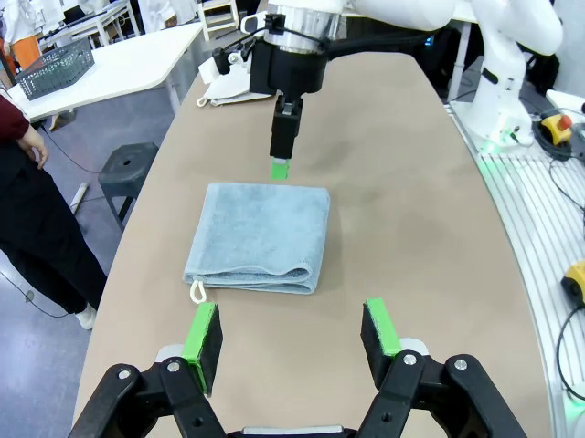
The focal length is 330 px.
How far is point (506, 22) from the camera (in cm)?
51.0
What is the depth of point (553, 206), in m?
0.62
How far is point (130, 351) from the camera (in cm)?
36.6
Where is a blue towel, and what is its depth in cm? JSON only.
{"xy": [260, 237], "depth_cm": 45.3}
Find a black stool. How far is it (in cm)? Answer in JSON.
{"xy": [129, 168], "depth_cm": 133.8}
